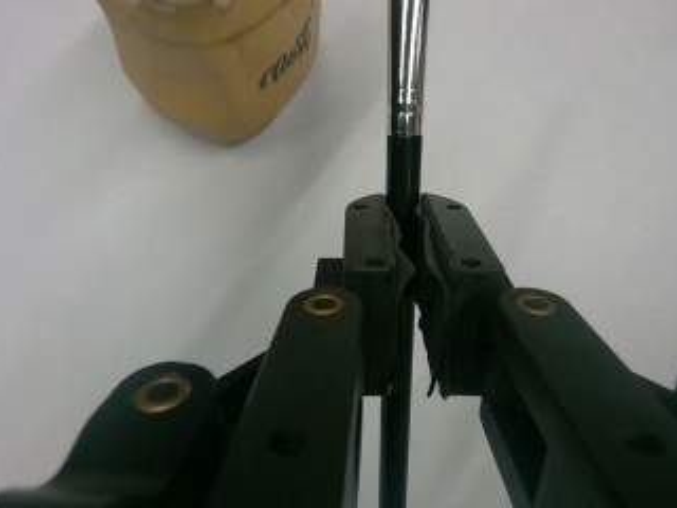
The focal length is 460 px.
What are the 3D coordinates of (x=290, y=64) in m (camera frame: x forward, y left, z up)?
(0.182, 0.018, 0.074)

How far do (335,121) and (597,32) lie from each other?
0.142 m

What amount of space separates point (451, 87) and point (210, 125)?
110 millimetres

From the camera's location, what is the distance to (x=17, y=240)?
0.194 metres

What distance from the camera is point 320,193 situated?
7.83 inches

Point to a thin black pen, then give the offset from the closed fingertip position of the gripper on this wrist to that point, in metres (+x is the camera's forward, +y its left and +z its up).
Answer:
(403, 159), offset (-0.017, -0.001, 0.014)

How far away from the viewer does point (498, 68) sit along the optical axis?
21.5 cm

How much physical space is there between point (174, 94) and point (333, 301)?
0.445ft

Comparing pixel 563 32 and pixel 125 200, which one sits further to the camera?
pixel 563 32

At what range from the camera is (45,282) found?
0.189 m

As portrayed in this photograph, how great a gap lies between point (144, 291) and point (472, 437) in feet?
0.462

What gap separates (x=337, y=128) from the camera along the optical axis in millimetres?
207

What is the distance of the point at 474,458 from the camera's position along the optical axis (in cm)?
17.1

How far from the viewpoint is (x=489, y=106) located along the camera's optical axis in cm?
21.0

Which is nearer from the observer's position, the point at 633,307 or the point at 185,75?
the point at 185,75

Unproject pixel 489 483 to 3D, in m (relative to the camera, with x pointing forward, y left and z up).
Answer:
(0.168, -0.057, -0.086)

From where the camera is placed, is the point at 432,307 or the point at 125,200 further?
the point at 125,200

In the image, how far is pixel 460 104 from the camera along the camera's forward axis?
210 mm
